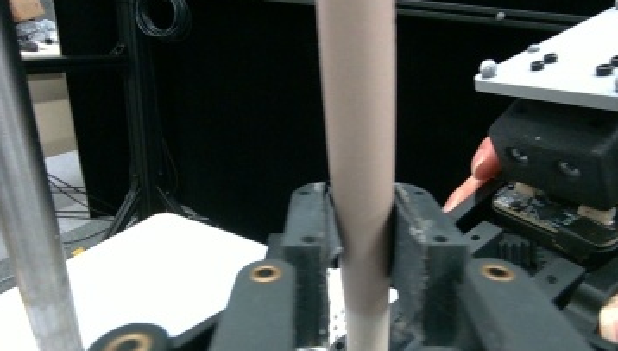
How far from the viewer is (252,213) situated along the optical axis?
1.399m

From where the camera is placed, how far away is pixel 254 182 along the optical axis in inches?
53.07

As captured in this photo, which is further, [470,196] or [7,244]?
[470,196]

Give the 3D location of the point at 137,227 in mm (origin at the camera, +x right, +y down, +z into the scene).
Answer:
(-266, 81, 590)

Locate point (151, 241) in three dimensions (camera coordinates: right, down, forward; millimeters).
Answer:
(-230, 96, 553)

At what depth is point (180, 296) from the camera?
1.463 ft

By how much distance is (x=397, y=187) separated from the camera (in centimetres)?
10.7

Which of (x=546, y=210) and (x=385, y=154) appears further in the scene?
(x=546, y=210)

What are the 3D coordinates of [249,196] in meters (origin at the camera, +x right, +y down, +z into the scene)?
(-0.216, 0.076, 1.380)

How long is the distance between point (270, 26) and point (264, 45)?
5.8 cm

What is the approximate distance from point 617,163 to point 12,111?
0.207 m

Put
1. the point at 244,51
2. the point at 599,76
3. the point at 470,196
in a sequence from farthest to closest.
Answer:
the point at 244,51, the point at 470,196, the point at 599,76

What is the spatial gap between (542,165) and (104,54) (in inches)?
53.06

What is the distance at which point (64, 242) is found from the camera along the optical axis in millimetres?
1524

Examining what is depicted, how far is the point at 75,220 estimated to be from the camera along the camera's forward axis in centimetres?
166.9

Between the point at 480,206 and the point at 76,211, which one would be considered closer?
the point at 480,206

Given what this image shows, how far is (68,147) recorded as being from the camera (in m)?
1.573

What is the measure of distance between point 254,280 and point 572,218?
0.133 m

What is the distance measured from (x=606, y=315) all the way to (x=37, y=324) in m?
0.215

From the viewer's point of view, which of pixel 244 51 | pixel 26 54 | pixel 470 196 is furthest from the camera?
pixel 26 54

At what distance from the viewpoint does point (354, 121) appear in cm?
8.3

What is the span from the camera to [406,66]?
103.0 cm
